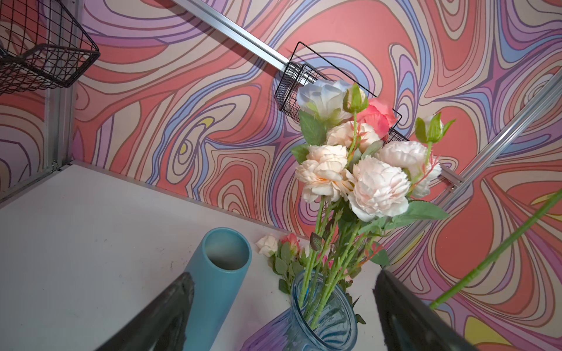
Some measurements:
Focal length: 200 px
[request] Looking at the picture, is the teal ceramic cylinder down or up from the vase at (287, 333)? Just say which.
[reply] up
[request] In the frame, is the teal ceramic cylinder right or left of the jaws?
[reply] left
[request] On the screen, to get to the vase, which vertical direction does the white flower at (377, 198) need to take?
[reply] down
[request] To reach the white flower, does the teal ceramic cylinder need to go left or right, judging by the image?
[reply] right
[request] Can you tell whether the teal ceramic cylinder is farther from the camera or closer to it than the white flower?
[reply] farther
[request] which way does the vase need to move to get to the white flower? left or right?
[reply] right
